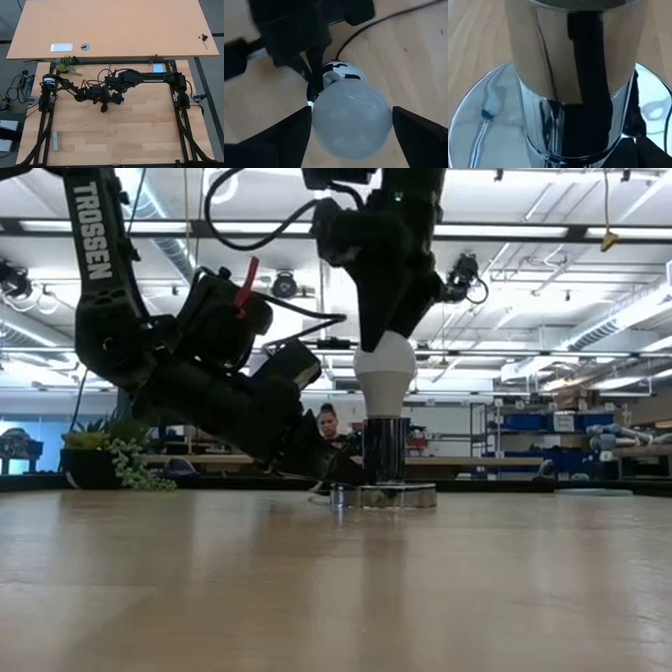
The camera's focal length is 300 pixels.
Of point (448,95) and point (656,138), nearest the camera position is point (656,138).
Taking depth into account, point (537,165) and point (576,147) are 1.9 cm apart.
The depth at point (537,165) is 11.6 cm.
Point (482,35) sits 19.8 cm from the camera.
From the lens, point (605,147) is about 10.9 cm away.
From the viewpoint of this photo, point (576,147) is 10.6 cm away.
From the viewpoint of this photo, point (452,84) is 16.7 cm away.
